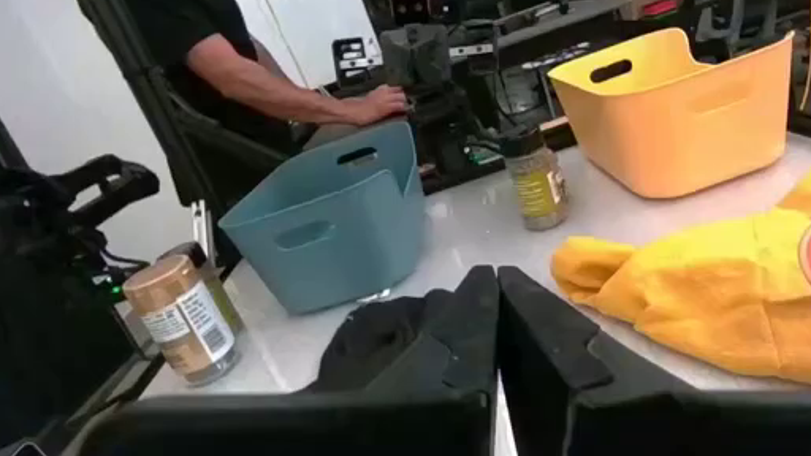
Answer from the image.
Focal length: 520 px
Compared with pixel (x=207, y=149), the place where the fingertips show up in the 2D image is lower.
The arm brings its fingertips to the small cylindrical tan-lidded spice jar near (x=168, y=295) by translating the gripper 264 mm to the left, 185 mm down and 301 mm forward.
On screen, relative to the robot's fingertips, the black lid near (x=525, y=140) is higher.
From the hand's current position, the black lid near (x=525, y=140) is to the right.
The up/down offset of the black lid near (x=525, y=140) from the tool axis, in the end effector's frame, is 71 mm down.
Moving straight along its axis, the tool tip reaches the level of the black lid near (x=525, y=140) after 410 mm.
